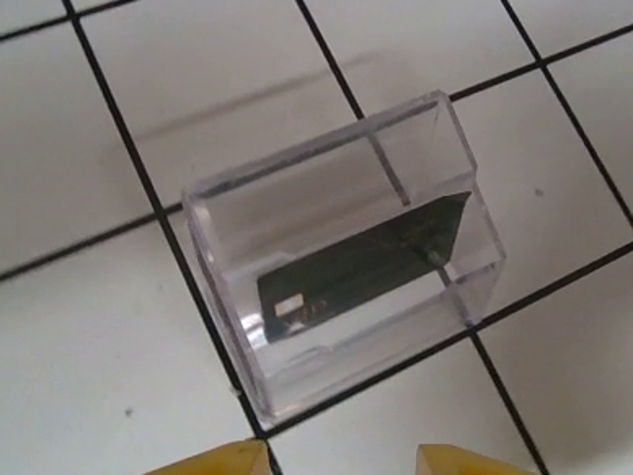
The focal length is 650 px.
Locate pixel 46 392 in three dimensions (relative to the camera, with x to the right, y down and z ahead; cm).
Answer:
(-10.3, 5.9, 24.7)

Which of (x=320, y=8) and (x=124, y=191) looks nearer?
(x=124, y=191)

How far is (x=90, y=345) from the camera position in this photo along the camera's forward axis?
25.4 cm

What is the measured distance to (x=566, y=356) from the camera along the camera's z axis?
0.281m

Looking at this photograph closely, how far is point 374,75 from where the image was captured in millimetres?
303

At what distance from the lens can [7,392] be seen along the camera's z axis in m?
0.245

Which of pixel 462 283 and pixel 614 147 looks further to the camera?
pixel 614 147

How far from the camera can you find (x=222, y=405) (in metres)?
0.255

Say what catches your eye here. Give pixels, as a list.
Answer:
- clear box (305, 195)

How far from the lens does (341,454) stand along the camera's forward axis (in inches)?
10.11

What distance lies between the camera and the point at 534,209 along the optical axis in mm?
298

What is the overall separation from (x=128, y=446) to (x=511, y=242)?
7.24 inches

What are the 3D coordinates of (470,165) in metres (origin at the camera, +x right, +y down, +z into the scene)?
(0.072, -0.033, 0.298)

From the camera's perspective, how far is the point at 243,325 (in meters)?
0.263

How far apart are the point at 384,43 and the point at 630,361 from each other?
7.32 inches

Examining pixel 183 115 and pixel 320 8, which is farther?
pixel 320 8

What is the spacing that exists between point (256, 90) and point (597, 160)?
168 mm

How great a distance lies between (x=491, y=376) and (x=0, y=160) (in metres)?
0.224
